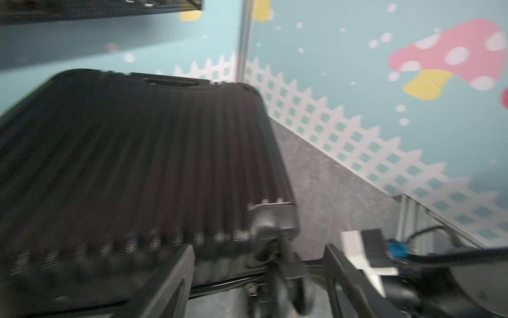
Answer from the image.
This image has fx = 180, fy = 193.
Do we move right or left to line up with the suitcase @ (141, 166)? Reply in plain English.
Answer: With the gripper as reference, the suitcase sits to the left.
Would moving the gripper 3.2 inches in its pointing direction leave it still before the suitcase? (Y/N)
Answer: Y
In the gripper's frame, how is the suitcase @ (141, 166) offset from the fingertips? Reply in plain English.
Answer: The fingertips will meet the suitcase @ (141, 166) after a gripper-frame move of 5.9 inches to the left, 1.2 inches down and 5.5 inches forward.
